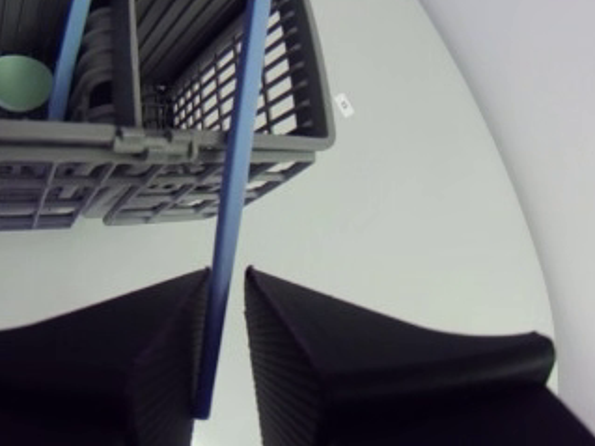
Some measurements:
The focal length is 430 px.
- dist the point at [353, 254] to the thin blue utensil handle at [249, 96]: 21.5 cm.
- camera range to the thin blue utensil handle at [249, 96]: 9.4 cm.
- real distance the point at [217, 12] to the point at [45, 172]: 10.2 cm.
